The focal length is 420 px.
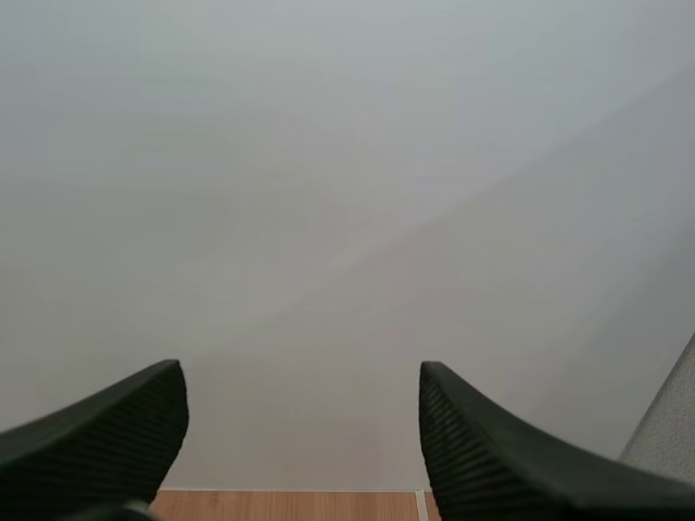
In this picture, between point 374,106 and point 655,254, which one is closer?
point 374,106

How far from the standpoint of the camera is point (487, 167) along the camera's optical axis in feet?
1.117

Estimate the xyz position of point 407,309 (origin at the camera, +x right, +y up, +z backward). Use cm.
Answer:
(5.6, -4.4, -41.2)

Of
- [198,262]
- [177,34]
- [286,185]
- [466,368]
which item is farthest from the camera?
[466,368]

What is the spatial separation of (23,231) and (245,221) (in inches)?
7.55

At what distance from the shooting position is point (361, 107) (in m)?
0.312

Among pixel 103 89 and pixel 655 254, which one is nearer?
pixel 103 89

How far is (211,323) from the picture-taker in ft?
1.359

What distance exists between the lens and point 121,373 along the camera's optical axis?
1.469 ft

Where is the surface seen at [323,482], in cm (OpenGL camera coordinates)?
(-3.6, -29.0, -55.7)

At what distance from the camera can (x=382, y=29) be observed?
0.285 meters

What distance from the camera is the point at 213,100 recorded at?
0.305 metres

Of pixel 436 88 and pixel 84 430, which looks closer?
pixel 84 430

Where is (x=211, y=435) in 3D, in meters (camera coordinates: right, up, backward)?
(-0.167, -0.206, -0.504)

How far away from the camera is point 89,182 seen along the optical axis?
336 millimetres

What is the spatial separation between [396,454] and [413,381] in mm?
129

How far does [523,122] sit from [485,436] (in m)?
0.307

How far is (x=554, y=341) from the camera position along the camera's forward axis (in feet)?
1.447

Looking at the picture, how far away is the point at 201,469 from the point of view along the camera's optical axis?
0.537m

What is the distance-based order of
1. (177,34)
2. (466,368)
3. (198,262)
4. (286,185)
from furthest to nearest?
(466,368) → (198,262) → (286,185) → (177,34)

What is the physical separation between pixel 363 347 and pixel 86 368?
29.5 centimetres

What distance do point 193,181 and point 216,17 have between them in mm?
121

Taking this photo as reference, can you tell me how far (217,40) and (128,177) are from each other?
0.428ft
